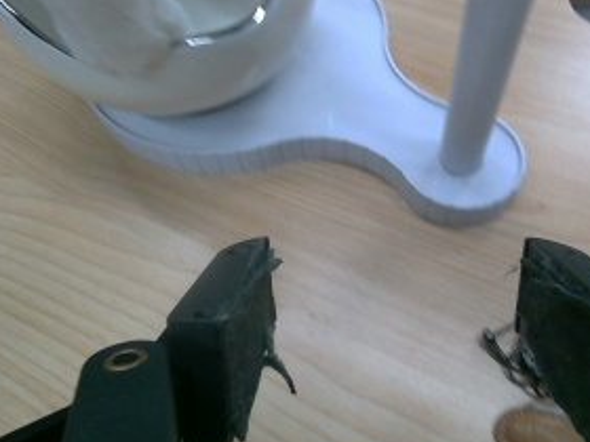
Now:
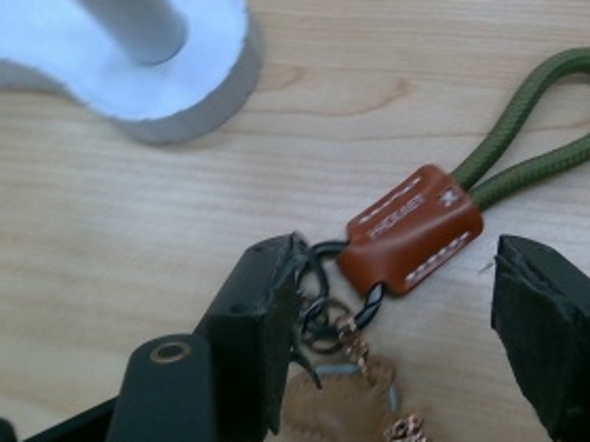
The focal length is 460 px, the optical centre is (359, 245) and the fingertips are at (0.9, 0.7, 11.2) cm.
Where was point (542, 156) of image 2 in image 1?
out of view
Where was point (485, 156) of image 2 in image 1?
out of view
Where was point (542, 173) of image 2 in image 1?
out of view
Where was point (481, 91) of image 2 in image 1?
out of view
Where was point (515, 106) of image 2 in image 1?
out of view
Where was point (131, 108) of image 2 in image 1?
[440, 196]
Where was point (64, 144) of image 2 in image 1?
[374, 206]
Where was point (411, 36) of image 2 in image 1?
out of view
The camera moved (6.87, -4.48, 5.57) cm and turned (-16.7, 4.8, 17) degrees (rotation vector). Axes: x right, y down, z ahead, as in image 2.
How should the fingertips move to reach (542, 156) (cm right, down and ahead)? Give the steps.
Same point in image 1: out of view, so can't triangulate
Estimated depth ≈ 13.0 cm
Right of the camera = (x − centre x) × depth ÷ focal length = (542 − 359) × 13.0 ÷ 460 = 5.2 cm
Down from the camera = (y − centre y) × depth ÷ focal length = (156 − 245) × 13.0 ÷ 460 = -2.5 cm
From the fingertips = (right, down, depth) − fingertips = (5.2, -2.5, 13.0) − (0.9, 0.7, 11.2) = (4.3, -3.2, 1.8) cm
Would closing now pinch that exact spot? no
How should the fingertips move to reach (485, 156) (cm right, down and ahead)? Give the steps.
Same point in image 1: out of view, so can't triangulate
Estimated depth ≈ 13.2 cm
Right of the camera = (x − centre x) × depth ÷ focal length = (485 − 359) × 13.2 ÷ 460 = 3.6 cm
Down from the camera = (y − centre y) × depth ÷ focal length = (156 − 245) × 13.2 ÷ 460 = -2.6 cm
From the fingertips = (right, down, depth) − fingertips = (3.6, -2.6, 13.2) − (0.9, 0.7, 11.2) = (2.7, -3.3, 2.0) cm
Would closing now pinch that exact spot? no
